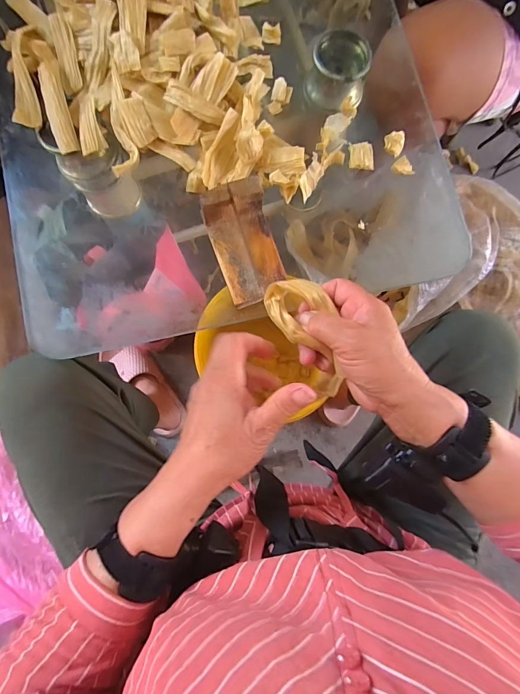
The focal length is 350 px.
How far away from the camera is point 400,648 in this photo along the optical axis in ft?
0.590

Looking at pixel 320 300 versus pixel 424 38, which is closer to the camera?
pixel 320 300

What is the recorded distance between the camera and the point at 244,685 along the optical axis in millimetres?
167

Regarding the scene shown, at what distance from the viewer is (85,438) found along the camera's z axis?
1.196 ft

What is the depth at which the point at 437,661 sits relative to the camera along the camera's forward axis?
6.59 inches

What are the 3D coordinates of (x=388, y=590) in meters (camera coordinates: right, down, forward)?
(0.079, 0.150, 0.218)

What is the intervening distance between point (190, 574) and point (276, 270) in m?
0.283

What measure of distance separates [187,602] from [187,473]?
8.8 cm

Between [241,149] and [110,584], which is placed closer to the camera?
[110,584]

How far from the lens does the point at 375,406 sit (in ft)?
0.910

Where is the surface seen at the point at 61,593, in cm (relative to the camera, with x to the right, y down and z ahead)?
(-14.2, 17.7, 25.3)

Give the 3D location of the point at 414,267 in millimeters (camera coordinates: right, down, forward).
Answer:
(172, -89, 394)

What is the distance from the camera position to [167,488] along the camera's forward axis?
0.841ft

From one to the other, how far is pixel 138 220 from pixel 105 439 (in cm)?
36.3

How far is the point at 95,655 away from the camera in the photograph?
0.789 ft

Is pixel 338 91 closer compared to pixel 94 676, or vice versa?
pixel 94 676

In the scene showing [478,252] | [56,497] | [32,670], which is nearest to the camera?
[32,670]

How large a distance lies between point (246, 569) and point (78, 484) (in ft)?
0.647

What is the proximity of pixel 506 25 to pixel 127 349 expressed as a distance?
834mm

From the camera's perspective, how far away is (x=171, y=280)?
24.64 inches

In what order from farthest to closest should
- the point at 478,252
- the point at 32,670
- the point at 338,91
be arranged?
the point at 478,252 → the point at 338,91 → the point at 32,670

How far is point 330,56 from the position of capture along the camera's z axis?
1.436 ft

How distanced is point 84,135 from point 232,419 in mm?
356
